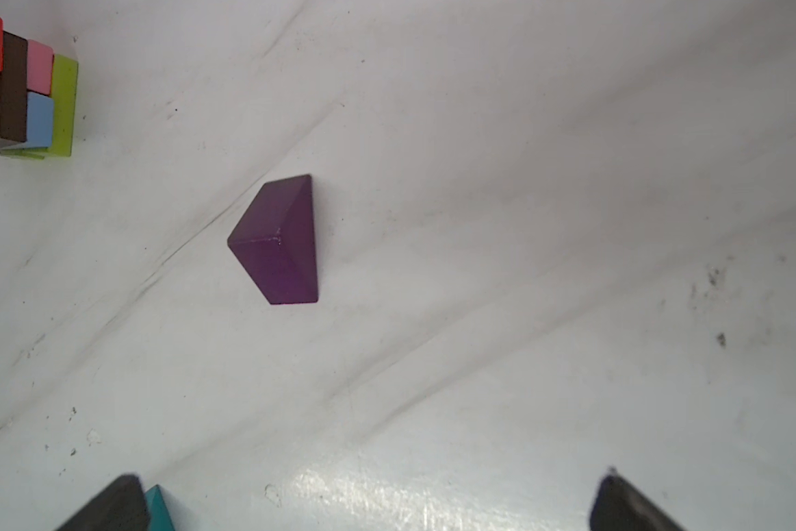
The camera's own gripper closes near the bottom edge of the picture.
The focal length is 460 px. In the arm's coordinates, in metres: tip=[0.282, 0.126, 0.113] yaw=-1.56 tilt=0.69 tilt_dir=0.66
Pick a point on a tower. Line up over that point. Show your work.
Tower: pixel (13, 85)
Where the gripper would land: (473, 388)
Offset right in the image ≈ -0.260 m
Offset up in the image ≈ 0.148 m
Image right, in the arm's axes = (cos(yaw), sin(yaw)) = (cos(-1.56), sin(-1.56)) = (0.011, -1.000)
Image up, in the arm's axes = (-sin(yaw), cos(yaw)) = (1.000, 0.011)
Move = offset right · image right + offset up · image up = -0.260 · (0.011, -1.000) + 0.148 · (1.000, 0.011) = (0.145, 0.262) m
Target = tip + move = (0.282, 0.126) + (0.145, 0.262) = (0.427, 0.388) m
Length of the move = √(0.145² + 0.262²) = 0.299 m
Lined up before the move (within 0.02 m)? 0.299 ≥ 0.02, so no
